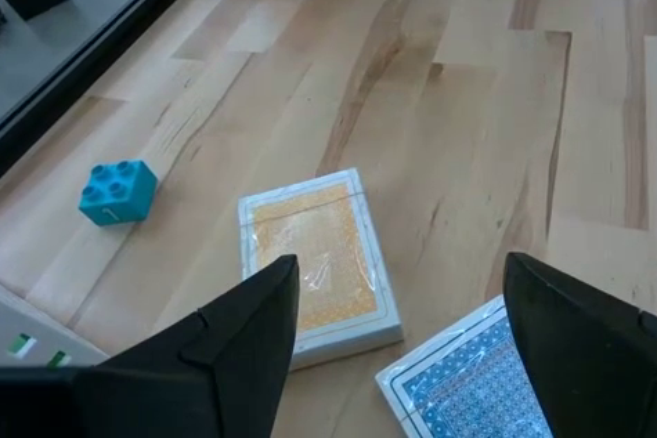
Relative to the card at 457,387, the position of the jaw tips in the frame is higher.
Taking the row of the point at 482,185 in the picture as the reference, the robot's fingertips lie below it.
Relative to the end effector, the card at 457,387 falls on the right.
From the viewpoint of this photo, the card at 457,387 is 16.4 centimetres away.
